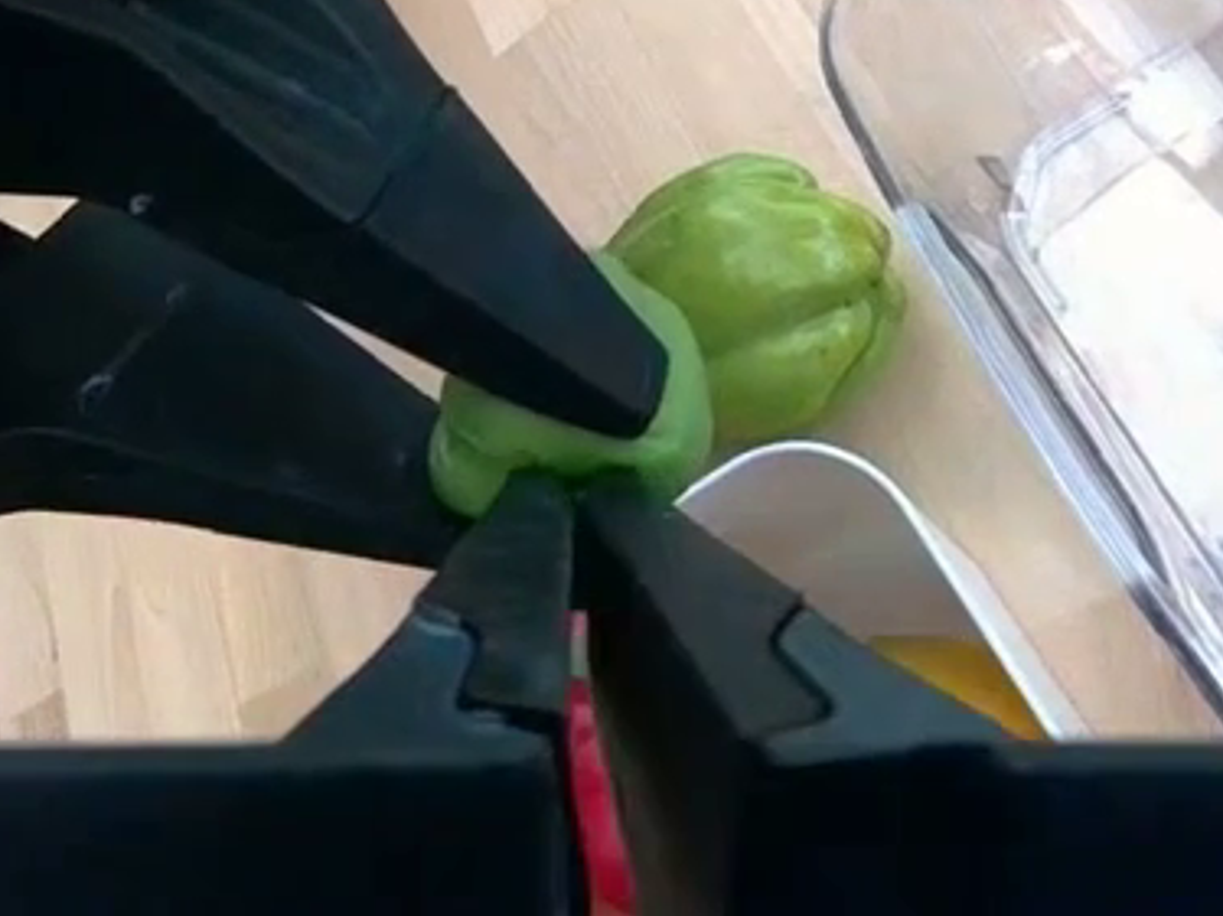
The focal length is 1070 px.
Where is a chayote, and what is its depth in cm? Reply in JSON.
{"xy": [764, 252], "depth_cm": 25.2}
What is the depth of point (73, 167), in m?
0.094
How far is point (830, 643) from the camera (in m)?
0.068
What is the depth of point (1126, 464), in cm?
24.5
